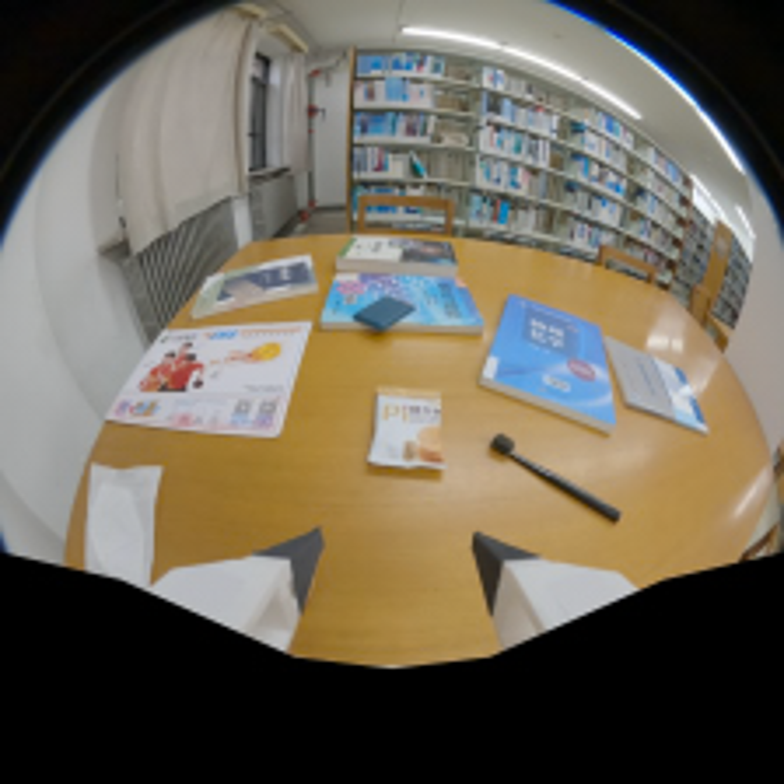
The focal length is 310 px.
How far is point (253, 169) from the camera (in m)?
2.555
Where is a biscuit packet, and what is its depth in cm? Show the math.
Pixel: (407, 421)
Endpoints: (376, 428), (439, 428)
Span in the image = 439 - 376 = 63 px
Physical span ≈ 6.7 cm
Depth = focal length × physical span / span in the image = 310 × 6.7 / 63 = 33.0 cm
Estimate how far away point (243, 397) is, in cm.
35.7
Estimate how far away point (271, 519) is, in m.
0.253
